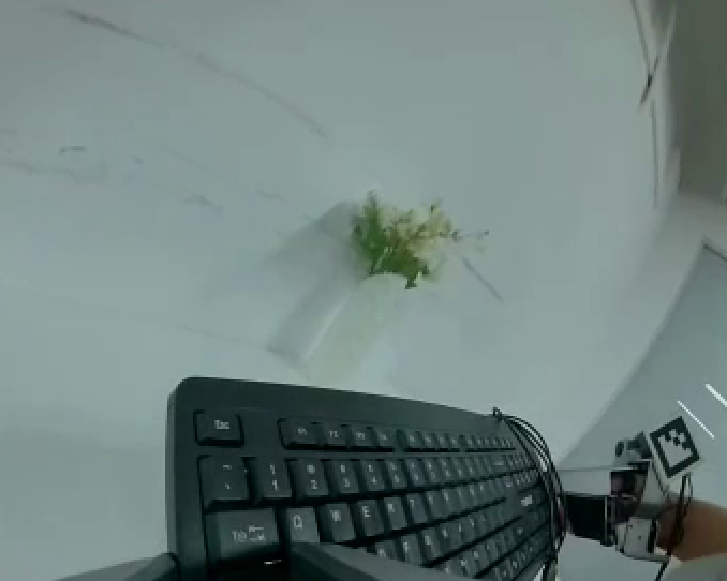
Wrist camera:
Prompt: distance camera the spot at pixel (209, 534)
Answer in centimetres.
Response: 7.7 centimetres

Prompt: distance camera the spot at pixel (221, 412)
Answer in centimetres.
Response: 10.8 centimetres

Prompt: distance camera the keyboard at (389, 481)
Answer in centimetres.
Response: 13.6 centimetres

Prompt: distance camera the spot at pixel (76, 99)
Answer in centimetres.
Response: 24.4 centimetres

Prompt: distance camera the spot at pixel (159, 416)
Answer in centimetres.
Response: 23.8 centimetres

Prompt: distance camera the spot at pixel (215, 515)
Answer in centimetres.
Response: 8.1 centimetres

